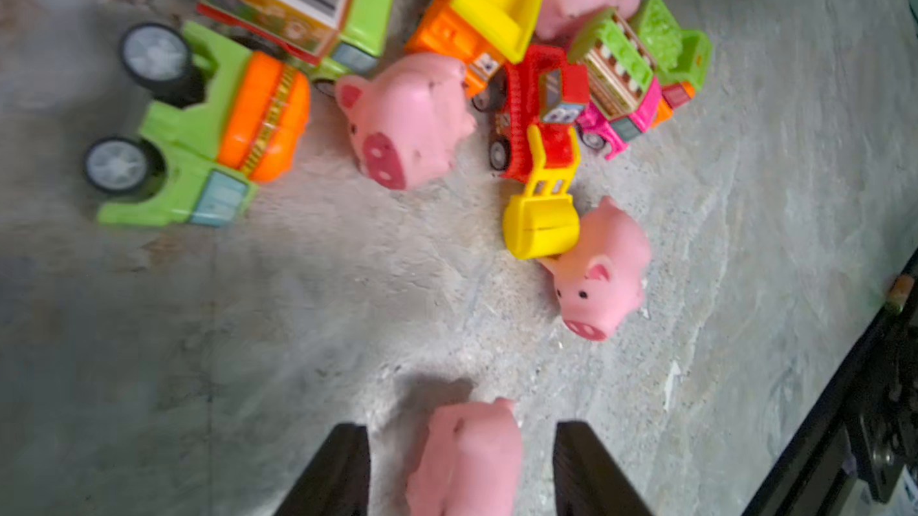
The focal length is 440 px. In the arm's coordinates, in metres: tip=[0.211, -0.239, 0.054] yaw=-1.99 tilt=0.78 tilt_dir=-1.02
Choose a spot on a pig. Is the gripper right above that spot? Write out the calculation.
Pig: at (463, 482)
Spot straight below the gripper: (383, 389)
Gap right in the image ≈ 0.015 m
Gap up in the image ≈ -0.019 m
Image right, in the arm's axes = (cos(yaw), sin(yaw)) = (cos(-1.99), sin(-1.99)) = (-0.407, -0.913)
Image up, in the arm's axes = (-sin(yaw), cos(yaw)) = (0.913, -0.407)
Move = gap right * image right + gap up * image up = 0.015 * (-0.407, -0.913) + (-0.019) * (0.913, -0.407) = (-0.023, -0.006) m
Goal = tip + move = (0.211, -0.239) + (-0.023, -0.006) = (0.188, -0.245) m
Length of the move = sqrt((-0.023)^2 + (-0.006)^2) = 0.024 m
Lined up (within 0.02 m)? 0.024 >= 0.02, so no
